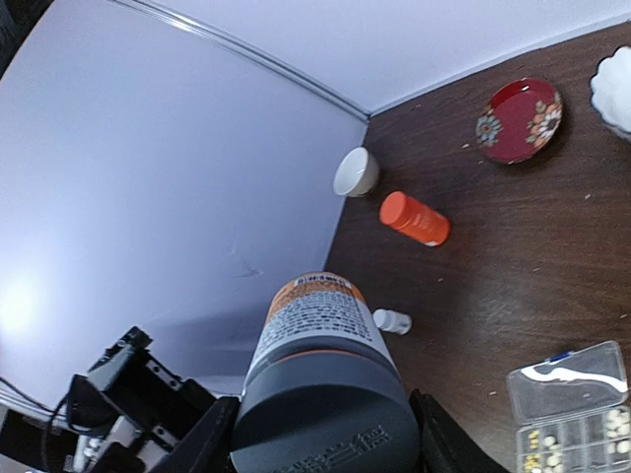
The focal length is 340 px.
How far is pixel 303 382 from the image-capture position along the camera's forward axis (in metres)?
0.07

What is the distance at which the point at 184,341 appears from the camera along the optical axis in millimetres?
711

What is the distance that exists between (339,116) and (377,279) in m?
0.51

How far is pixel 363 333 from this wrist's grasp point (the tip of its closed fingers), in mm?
27

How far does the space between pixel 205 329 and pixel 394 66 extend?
0.75 m

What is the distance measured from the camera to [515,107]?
444mm

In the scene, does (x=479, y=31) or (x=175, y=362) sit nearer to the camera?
(x=479, y=31)

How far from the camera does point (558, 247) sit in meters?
0.34

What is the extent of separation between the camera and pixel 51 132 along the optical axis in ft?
1.84

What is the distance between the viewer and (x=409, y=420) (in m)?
0.07

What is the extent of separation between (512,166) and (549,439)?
37.0 centimetres

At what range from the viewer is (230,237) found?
766 millimetres

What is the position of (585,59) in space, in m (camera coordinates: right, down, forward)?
(0.401, -0.264, 0.347)

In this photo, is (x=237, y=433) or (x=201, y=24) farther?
(x=201, y=24)

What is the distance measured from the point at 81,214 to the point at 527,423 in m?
0.86

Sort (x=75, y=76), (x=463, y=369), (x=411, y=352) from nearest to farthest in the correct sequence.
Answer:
(x=463, y=369), (x=411, y=352), (x=75, y=76)

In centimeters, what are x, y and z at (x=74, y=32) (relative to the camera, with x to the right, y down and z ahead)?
(-60.6, -49.7, 56.2)

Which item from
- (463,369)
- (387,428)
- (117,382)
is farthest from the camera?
(463,369)

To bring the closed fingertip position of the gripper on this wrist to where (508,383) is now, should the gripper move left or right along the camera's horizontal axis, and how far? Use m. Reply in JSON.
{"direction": "right", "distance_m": 0.224}

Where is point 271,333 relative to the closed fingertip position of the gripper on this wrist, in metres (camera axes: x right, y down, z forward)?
(-0.018, -0.022, 0.013)

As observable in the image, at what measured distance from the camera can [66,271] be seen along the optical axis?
58.6 centimetres

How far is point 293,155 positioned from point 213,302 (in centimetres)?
41.4

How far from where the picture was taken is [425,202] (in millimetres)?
579

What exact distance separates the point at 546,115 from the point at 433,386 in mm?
425

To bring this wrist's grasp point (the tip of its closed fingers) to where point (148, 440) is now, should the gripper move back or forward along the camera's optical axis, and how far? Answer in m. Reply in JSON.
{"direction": "forward", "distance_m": 0.120}

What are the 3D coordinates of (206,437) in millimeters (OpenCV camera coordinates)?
(-27, 49, 67)

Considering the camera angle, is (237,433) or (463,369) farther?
(463,369)
